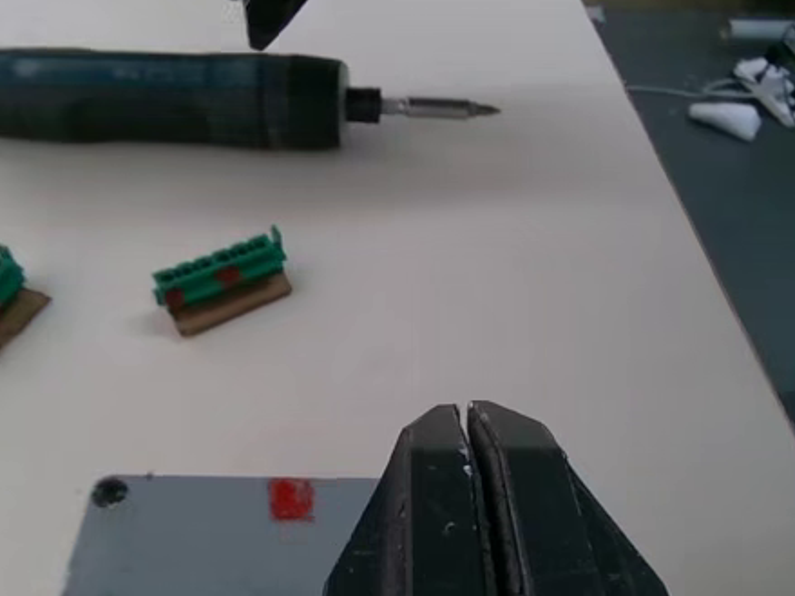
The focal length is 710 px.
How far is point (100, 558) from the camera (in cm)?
13.3
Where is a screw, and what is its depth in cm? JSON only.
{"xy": [111, 490], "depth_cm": 14.2}
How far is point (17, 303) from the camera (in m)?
0.239
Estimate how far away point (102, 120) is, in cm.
28.1
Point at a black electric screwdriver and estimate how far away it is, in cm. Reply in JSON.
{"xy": [55, 95], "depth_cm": 27.6}
